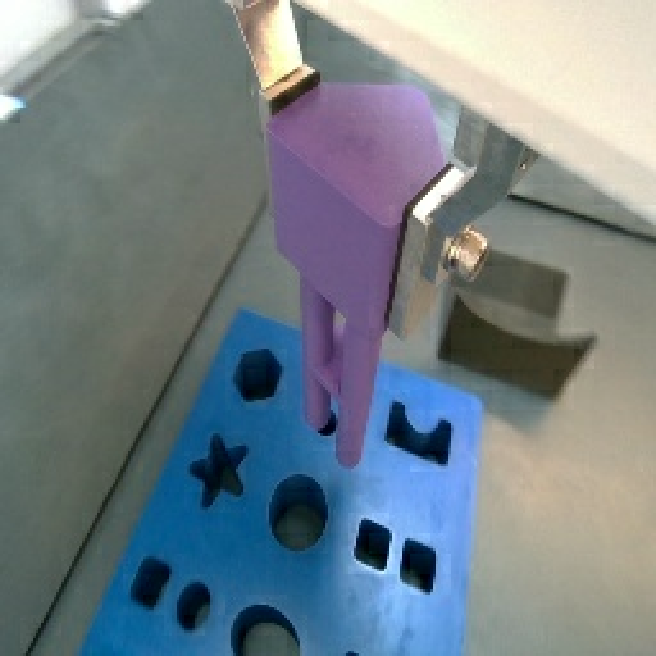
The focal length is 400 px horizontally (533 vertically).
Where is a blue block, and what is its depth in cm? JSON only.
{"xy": [388, 570], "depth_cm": 27.2}
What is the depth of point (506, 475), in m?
0.356
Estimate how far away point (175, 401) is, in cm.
38.8
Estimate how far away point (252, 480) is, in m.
0.301
